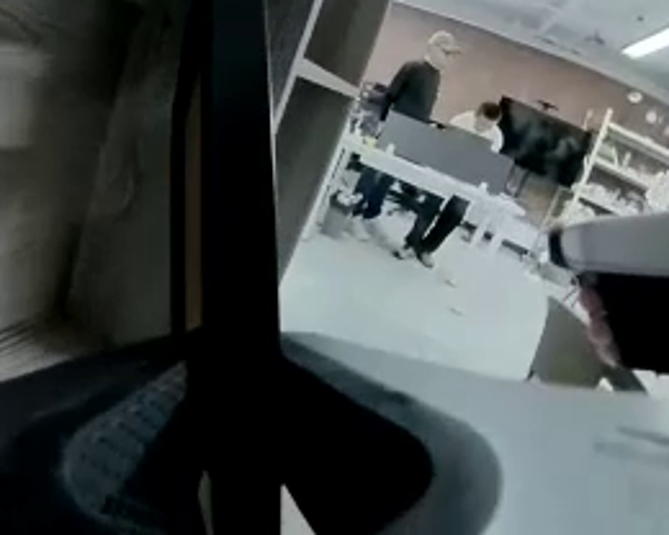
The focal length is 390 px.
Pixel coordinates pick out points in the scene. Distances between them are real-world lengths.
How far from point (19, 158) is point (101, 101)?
0.076 m

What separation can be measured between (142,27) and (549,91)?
5430 millimetres

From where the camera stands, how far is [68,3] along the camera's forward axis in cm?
15.6

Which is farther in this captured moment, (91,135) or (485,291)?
(485,291)

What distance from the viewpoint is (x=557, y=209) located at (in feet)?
16.099

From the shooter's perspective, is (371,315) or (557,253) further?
(371,315)

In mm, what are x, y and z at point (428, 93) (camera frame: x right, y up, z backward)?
(769, 1271, -2816)

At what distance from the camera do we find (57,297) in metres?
0.299

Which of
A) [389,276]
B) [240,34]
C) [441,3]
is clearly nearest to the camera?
[240,34]

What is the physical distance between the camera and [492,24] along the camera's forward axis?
13.678 ft

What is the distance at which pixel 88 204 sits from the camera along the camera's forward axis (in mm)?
275

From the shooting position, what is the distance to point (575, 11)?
11.458 feet

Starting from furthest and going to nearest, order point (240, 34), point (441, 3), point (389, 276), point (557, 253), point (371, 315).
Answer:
point (441, 3) → point (389, 276) → point (371, 315) → point (557, 253) → point (240, 34)

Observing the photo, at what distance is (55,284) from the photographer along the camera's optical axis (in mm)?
287

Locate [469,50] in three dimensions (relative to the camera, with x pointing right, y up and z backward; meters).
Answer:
(1.829, 2.569, -4.410)

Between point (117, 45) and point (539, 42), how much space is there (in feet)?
18.082

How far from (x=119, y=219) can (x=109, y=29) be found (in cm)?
14.9

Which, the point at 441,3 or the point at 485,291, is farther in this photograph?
the point at 441,3

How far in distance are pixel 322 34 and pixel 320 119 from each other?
108 millimetres

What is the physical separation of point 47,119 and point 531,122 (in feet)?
17.639

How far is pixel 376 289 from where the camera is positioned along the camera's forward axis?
2.641 meters

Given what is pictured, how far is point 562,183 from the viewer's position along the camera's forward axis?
4753 millimetres

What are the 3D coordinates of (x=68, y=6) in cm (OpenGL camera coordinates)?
(-15.5, 15.0, -15.7)
